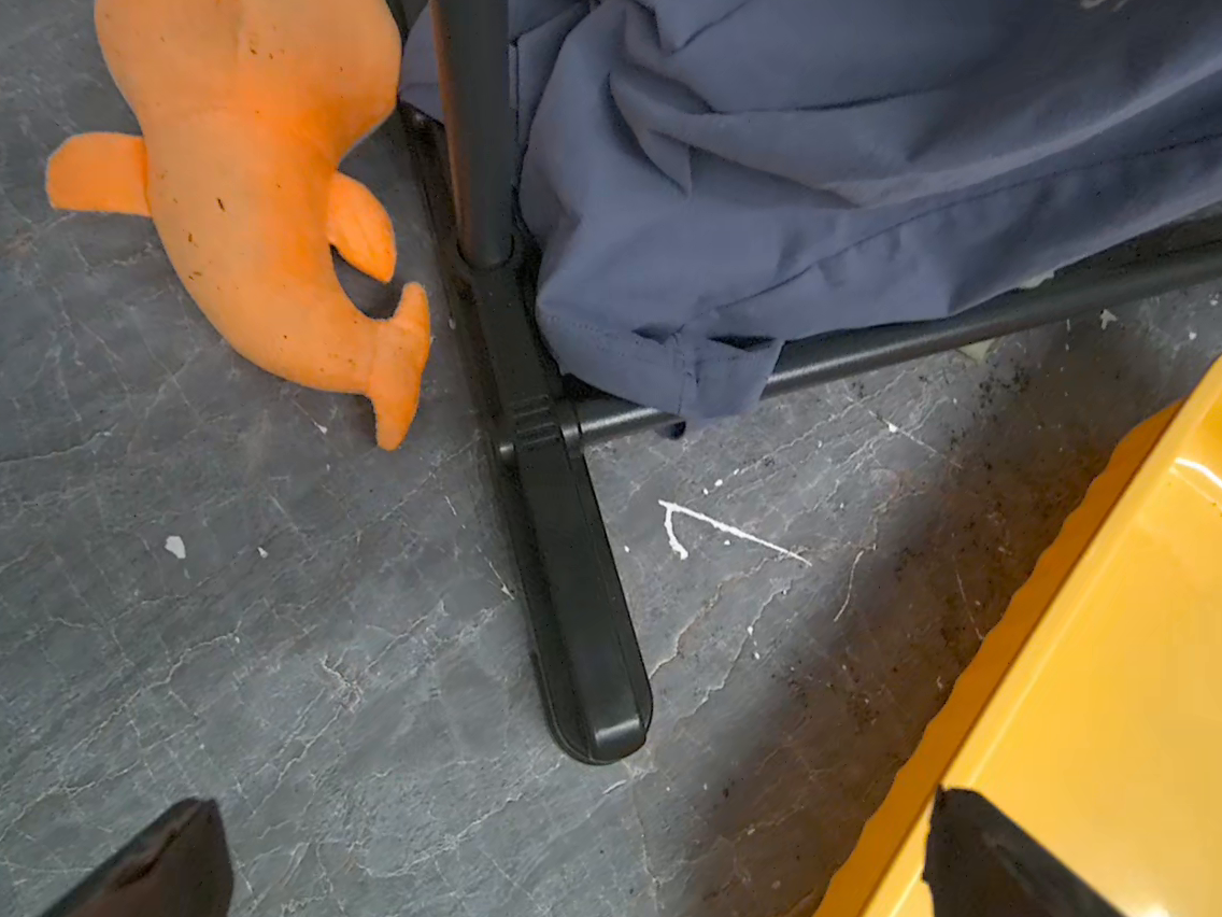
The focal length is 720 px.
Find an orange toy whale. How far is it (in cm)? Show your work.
Location: (242, 13)
Opposite edges: (184, 285), (393, 21)
Size in pixels = sqrt((393 - 184)^2 + (285 - 21)^2) = 337 px
Physical size: about 13.8 cm
Depth = focal length * physical size / size in pixels = 720 * 13.8 / 337 = 29.5 cm
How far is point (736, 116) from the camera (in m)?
0.241
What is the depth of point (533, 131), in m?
0.300
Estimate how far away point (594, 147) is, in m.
0.281
